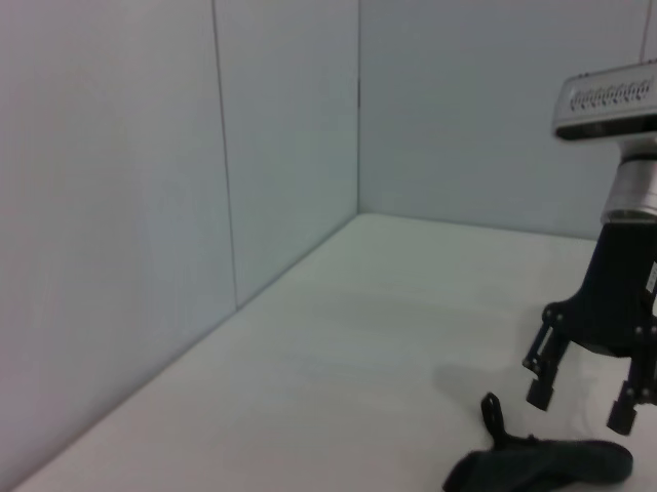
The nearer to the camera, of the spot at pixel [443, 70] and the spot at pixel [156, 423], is the spot at pixel [156, 423].
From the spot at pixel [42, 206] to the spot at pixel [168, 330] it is 211 millimeters.
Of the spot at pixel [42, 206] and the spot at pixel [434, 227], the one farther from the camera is the spot at pixel [434, 227].
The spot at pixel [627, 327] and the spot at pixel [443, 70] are 589 millimeters apart.
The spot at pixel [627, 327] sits 439 millimeters from the camera.
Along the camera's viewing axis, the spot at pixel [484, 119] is 939 millimeters out.
